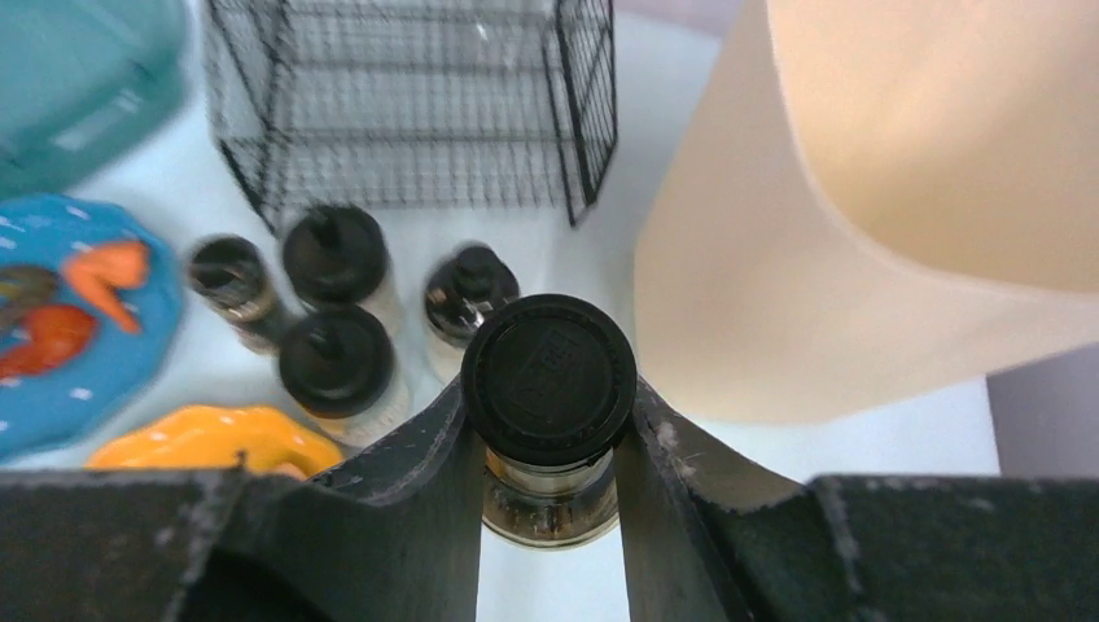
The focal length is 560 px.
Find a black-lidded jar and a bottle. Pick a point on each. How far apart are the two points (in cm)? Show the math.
Black-lidded jar: at (337, 357), depth ≈ 29.9 cm
Bottle: at (471, 290), depth ≈ 30.8 cm
Gap in the image plane ≈ 7.9 cm
Depth gap = 30.8 - 29.9 = 0.9 cm
Total distance = √(gap in the image plane² + depth gap²) = √(7.9² + 0.9²) = 8.0 cm
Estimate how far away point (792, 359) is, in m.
0.291
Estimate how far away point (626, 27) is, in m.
0.605
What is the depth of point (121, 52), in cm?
49.3
